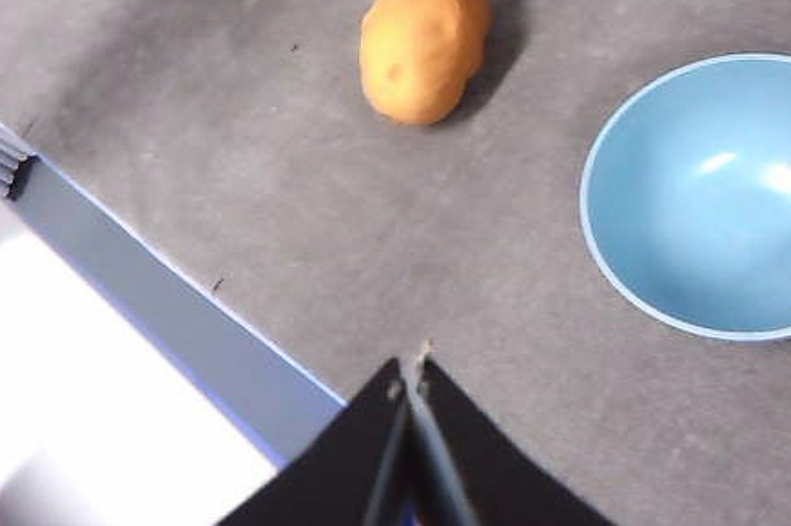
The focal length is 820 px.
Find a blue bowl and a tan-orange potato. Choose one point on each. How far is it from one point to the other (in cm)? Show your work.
Blue bowl: at (750, 191), depth ≈ 37.1 cm
Tan-orange potato: at (423, 37), depth ≈ 41.7 cm
Gap in the image plane ≈ 16.8 cm
Depth gap = 41.7 - 37.1 = 4.6 cm
Straight-line distance = sqrt(gap in the image plane^2 + depth gap^2) = sqrt(16.8^2 + 4.6^2) = 17.4 cm
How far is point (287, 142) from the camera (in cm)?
49.4
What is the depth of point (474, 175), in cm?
43.6
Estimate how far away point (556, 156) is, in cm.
42.3
